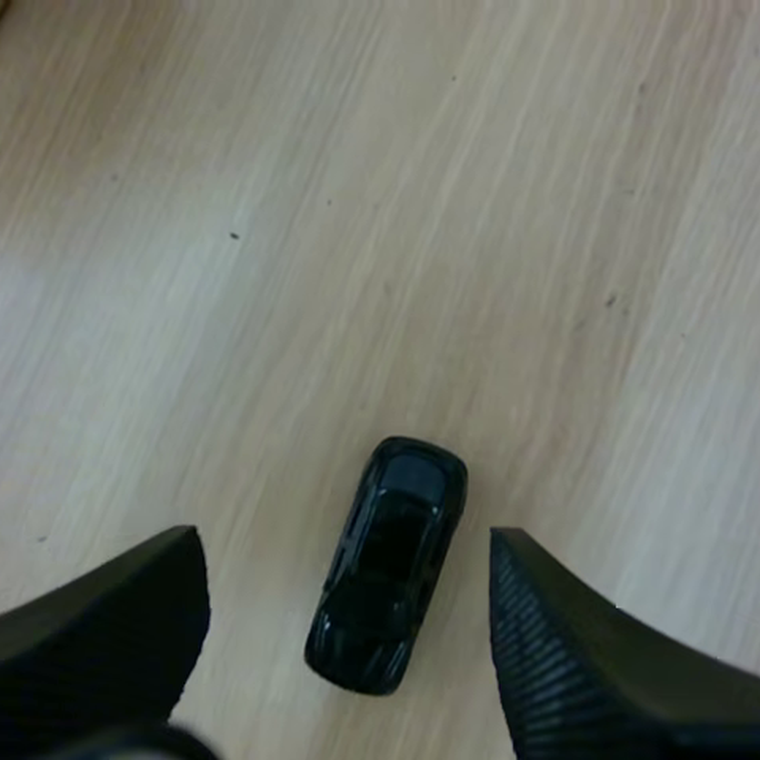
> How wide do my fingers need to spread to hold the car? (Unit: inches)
1.0 inches wide.
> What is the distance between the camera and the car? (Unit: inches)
6.0 inches or so.
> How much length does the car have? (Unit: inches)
I'd guess 2.6 inches.
